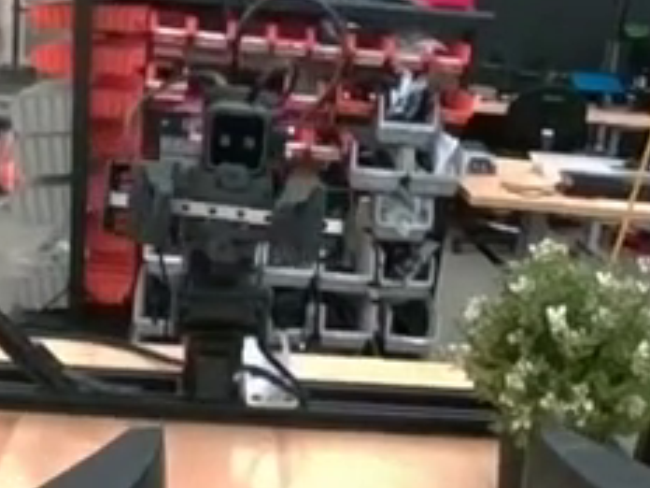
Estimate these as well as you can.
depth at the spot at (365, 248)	2.47 meters.
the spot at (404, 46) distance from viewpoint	2.33 meters.
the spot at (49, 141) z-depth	2.83 meters.
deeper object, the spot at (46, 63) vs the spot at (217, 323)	The spot at (46, 63).
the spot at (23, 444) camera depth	0.75 meters.
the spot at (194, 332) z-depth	0.83 meters.
